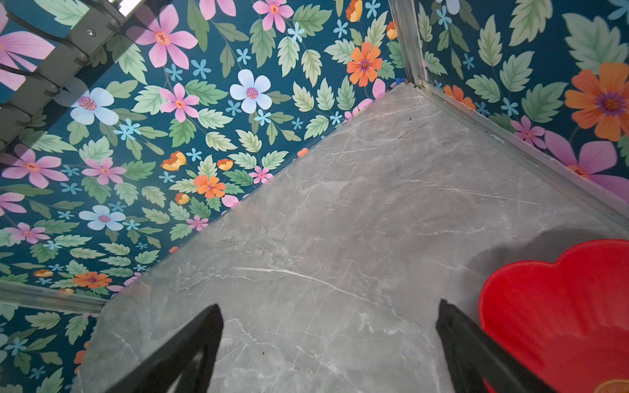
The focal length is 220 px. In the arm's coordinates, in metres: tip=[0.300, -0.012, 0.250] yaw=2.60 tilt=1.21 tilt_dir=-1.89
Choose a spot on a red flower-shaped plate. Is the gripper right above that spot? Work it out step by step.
Red flower-shaped plate: pixel (553, 310)
Going straight down, the gripper lands at: (433, 354)
Offset right in the picture: about 0.123 m
Offset up in the picture: about 0.026 m
Picture right, in the arm's axes = (cos(yaw), sin(yaw)) = (cos(2.60), sin(2.60)) = (-0.857, 0.516)
Picture up, in the arm's axes = (-sin(yaw), cos(yaw)) = (-0.516, -0.857)
Move = offset right * picture right + offset up * picture up = 0.123 * (-0.857, 0.516) + 0.026 * (-0.516, -0.857) = (-0.119, 0.041) m
New position = tip + move = (0.300, -0.012) + (-0.119, 0.041) = (0.181, 0.029) m
Distance to move = sqrt((-0.119)^2 + 0.041^2) = 0.126 m
Lined up (within 0.02 m)? 0.126 >= 0.02, so no
